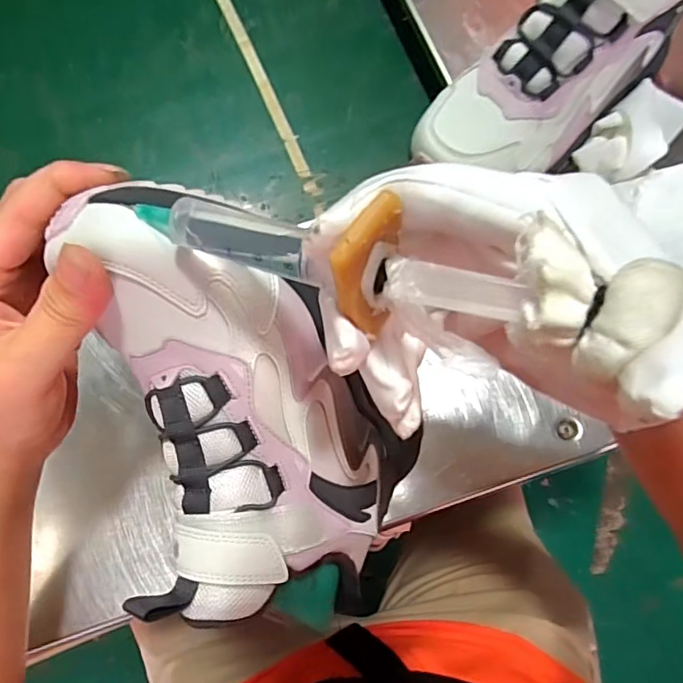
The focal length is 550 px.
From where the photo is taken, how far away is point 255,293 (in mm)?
219

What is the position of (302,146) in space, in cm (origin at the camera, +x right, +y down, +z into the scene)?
(-3.8, -16.5, 50.1)

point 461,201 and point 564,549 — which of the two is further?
point 564,549

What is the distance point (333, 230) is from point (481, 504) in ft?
1.79

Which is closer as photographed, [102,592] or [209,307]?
[209,307]

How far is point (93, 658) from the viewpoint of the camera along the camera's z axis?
3.182ft

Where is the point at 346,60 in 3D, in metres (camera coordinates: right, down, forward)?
(0.000, -0.253, 0.541)

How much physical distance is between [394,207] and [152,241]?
9.5 centimetres

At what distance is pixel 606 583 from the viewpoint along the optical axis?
1.06 m

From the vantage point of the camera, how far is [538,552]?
0.56 metres

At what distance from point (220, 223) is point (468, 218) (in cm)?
8.7

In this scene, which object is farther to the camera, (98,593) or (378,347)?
(98,593)

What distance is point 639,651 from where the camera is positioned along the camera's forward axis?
1021 mm

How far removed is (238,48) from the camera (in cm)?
53.6

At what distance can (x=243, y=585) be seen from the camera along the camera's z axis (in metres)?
0.22

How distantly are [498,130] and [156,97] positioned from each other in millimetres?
303

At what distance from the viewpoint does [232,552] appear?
0.22m

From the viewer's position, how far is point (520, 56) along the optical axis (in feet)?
1.29

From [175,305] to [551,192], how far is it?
0.14 m

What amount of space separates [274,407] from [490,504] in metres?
0.46

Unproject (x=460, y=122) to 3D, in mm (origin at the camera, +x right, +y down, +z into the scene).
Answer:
(76, -143, 397)

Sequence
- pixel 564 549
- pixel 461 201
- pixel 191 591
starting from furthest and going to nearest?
pixel 564 549 > pixel 191 591 > pixel 461 201

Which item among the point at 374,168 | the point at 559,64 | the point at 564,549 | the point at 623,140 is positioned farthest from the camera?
the point at 564,549
